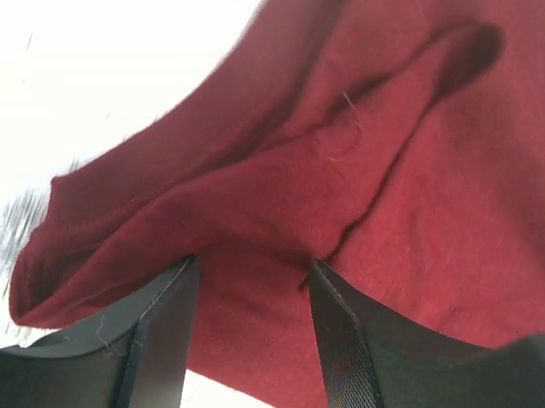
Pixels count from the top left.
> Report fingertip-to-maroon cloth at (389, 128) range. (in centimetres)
About 6.9cm.
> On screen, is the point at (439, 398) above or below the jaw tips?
Below.
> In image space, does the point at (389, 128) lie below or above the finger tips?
Above.
